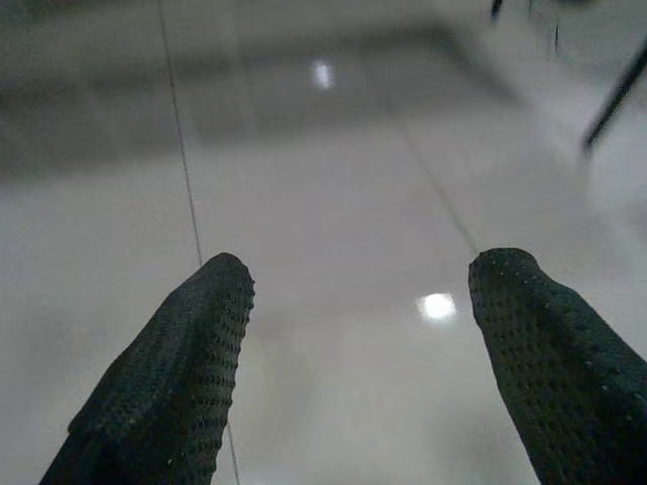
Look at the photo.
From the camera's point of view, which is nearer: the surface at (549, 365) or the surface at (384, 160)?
the surface at (549, 365)
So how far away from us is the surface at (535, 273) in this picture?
approximately 80 millimeters
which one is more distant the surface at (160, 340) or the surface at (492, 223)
the surface at (492, 223)
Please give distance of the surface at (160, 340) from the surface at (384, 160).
approximately 942 millimeters
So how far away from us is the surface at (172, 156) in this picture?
approximately 1012 millimeters
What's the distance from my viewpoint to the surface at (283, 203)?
approximately 927 millimeters
